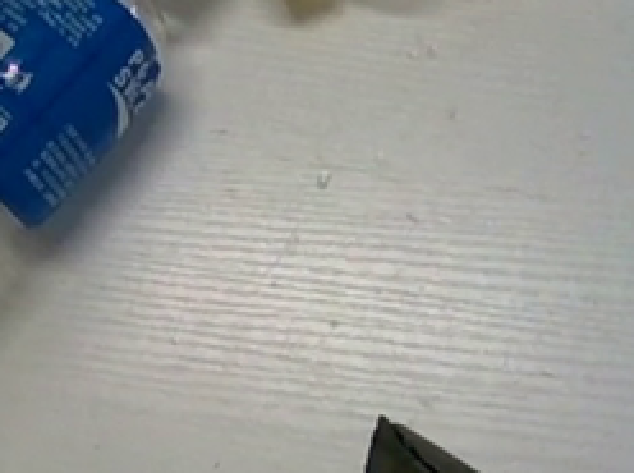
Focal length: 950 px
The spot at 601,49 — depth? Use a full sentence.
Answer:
The scene depth at the spot at 601,49 is 0.334 metres.
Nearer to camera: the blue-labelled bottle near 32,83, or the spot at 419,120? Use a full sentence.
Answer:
When the blue-labelled bottle near 32,83 and the spot at 419,120 are compared by distance to the camera, the closer is the blue-labelled bottle near 32,83.
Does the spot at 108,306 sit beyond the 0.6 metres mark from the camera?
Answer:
no
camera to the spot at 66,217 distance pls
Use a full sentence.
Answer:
Along the camera's viewing axis, the spot at 66,217 is 0.328 metres out.
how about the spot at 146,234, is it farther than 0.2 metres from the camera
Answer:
yes
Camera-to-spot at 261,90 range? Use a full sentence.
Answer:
The scene depth at the spot at 261,90 is 0.337 metres.
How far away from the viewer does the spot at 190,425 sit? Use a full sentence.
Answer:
From the viewpoint of this photo, the spot at 190,425 is 0.306 metres away.
